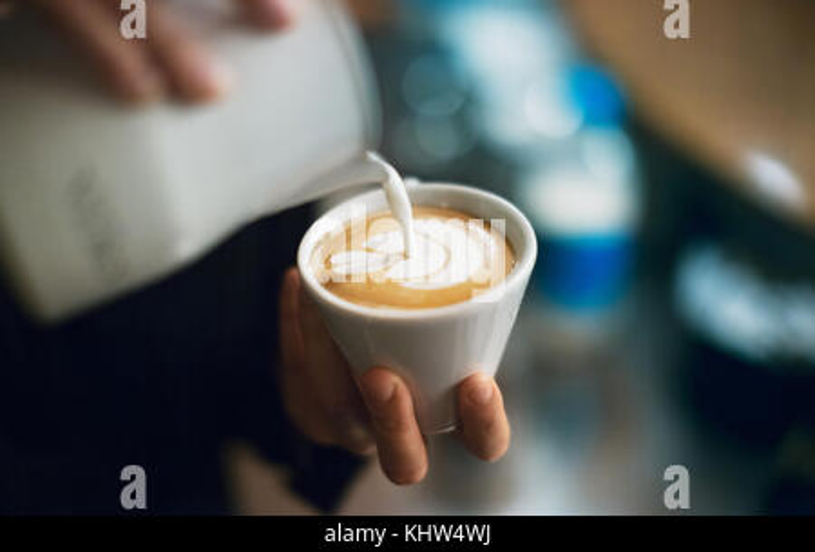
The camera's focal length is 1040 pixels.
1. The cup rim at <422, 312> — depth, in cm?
34.3 cm or so.
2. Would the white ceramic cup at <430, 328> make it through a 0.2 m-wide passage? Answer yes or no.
yes
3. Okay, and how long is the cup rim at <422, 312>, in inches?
About 3.2 in.
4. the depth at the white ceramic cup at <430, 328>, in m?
Its depth is about 0.345 m.
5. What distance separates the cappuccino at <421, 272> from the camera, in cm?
It's 36.5 cm away.
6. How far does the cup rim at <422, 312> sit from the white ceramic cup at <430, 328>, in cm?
0.6 cm
